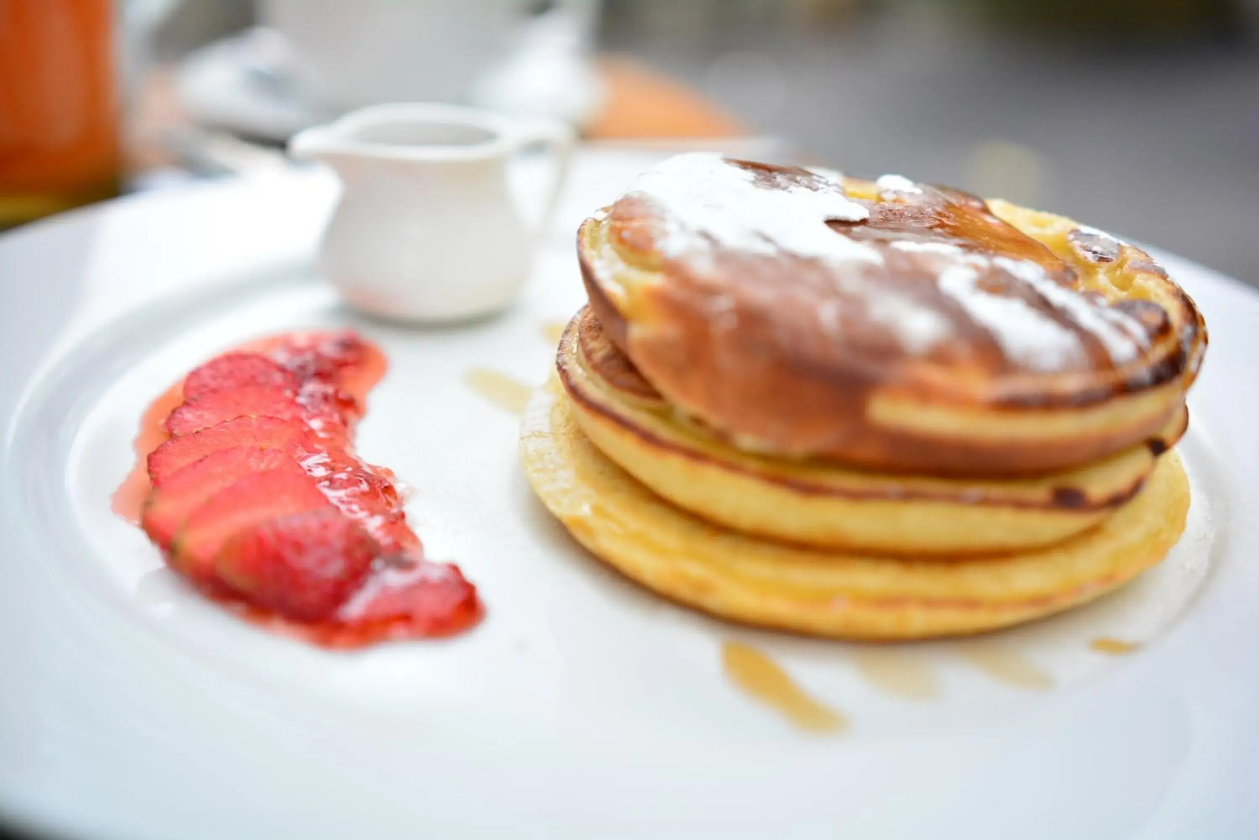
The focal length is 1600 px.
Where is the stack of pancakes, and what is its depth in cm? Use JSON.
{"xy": [865, 402], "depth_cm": 25.5}
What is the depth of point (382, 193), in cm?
38.0
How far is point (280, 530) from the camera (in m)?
0.271
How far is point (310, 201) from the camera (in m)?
0.439
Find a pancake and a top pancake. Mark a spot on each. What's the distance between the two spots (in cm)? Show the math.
Pancake: pixel (829, 577), depth: about 26.9 cm
Top pancake: pixel (886, 321), depth: about 26.2 cm
Gap across the image: about 4.3 cm
Depth gap = 26.9 - 26.2 = 0.7 cm
Distance = sqrt(gap across the image^2 + depth gap^2) = sqrt(4.3^2 + 0.7^2) = 4.4 cm
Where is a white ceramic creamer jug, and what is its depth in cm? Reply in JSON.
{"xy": [429, 207], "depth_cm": 38.1}
